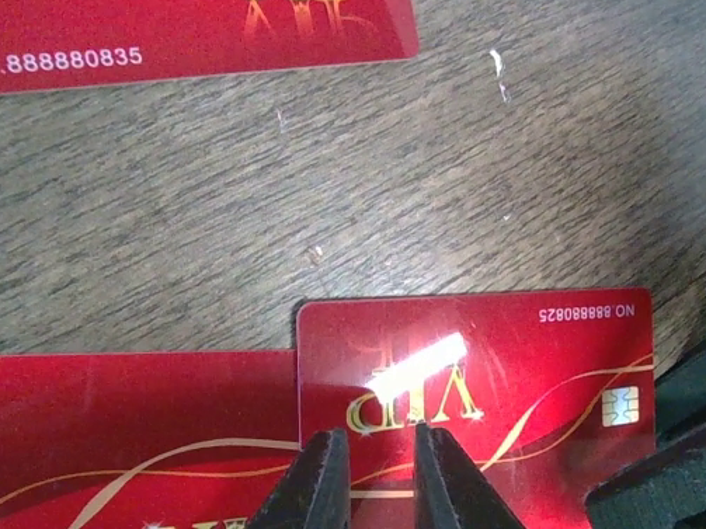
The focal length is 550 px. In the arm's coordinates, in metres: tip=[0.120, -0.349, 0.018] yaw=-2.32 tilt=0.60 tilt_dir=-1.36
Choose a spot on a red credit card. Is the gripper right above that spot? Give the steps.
Red credit card: at (38, 4)
Spot straight below the gripper: (363, 446)
Offset right in the picture ~ -0.055 m
Offset up in the picture ~ 0.076 m
Picture right, in the arm's axes = (cos(yaw), sin(yaw)) = (cos(-2.32), sin(-2.32)) = (-0.681, -0.732)
Picture up, in the arm's axes = (-sin(yaw), cos(yaw)) = (0.732, -0.681)
Move = offset right * picture right + offset up * picture up = -0.055 * (-0.681, -0.732) + 0.076 * (0.732, -0.681) = (0.093, -0.011) m
Goal = tip + move = (0.120, -0.349) + (0.093, -0.011) = (0.213, -0.360) m
Distance to move = sqrt(0.093**2 + (-0.011)**2) = 0.094 m
Lined up (within 0.02 m)? 0.094 >= 0.02, so no
